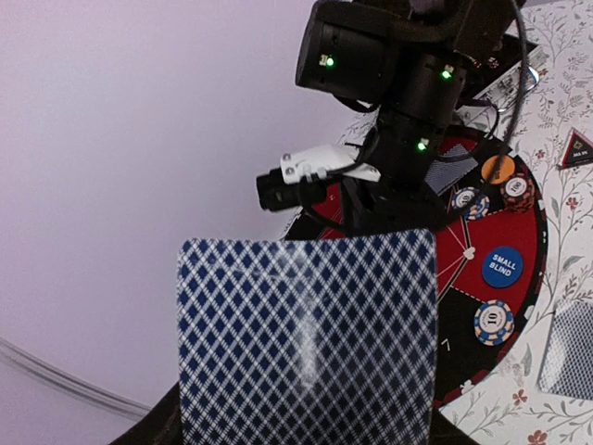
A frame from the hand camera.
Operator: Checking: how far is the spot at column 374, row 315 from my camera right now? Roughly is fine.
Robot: The spot at column 374, row 315 sits about 60 mm away.
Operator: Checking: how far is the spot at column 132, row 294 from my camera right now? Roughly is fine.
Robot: The spot at column 132, row 294 sits about 529 mm away.
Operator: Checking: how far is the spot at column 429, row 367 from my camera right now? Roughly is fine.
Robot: The spot at column 429, row 367 sits about 56 mm away.
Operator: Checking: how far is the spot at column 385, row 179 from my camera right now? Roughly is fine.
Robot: The spot at column 385, row 179 sits about 238 mm away.
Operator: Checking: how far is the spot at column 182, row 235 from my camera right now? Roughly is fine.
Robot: The spot at column 182, row 235 sits about 569 mm away.
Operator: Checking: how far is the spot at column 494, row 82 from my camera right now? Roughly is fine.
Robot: The spot at column 494, row 82 sits about 394 mm away.
